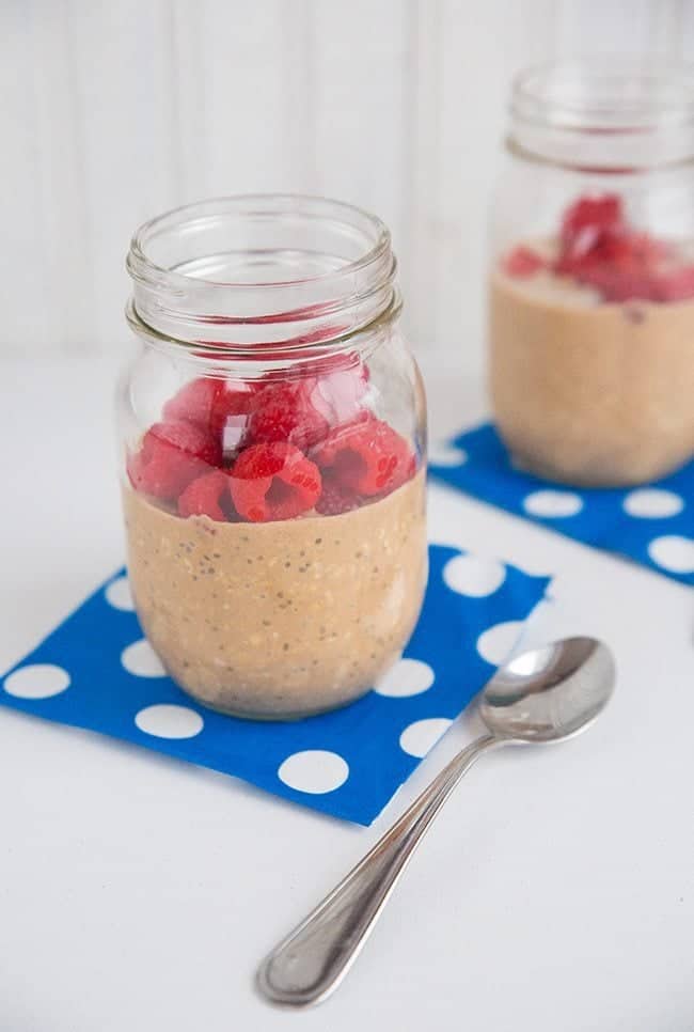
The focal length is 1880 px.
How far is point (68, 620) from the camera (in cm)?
53.4
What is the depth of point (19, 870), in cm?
44.9
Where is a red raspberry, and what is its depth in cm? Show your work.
Position in the image: (366, 456)
Endpoints: (318, 447), (414, 467)
Apparent size = √((414 − 318)² + (467 − 447)²) = 98 px
Real size ≈ 2.4 cm
Distance = focal length × real size ÷ apparent size = 1880 × 2.4 ÷ 98 = 46.0 cm
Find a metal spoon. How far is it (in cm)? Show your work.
Position in the image: (363, 894)
Endpoints: (270, 1000), (594, 641)
Apparent size = √((594 − 270)² + (1000 − 641)²) = 484 px
Real size ≈ 11.6 cm
Distance = focal length × real size ÷ apparent size = 1880 × 11.6 ÷ 484 = 45.1 cm
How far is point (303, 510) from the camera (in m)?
0.461
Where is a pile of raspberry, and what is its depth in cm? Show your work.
Position in the image: (272, 448)
Endpoints: (127, 460), (400, 437)
Apparent size = √((400 − 127)² + (460 − 437)²) = 274 px
Real size ≈ 6.7 cm
Distance = focal length × real size ÷ apparent size = 1880 × 6.7 ÷ 274 = 46.0 cm
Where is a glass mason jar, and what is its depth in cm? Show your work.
Position in the image: (272, 452)
Endpoints: (259, 196), (285, 717)
Apparent size = √((285 − 259)² + (717 − 196)²) = 522 px
Real size ≈ 13.0 cm
Distance = focal length × real size ÷ apparent size = 1880 × 13.0 ÷ 522 = 46.8 cm
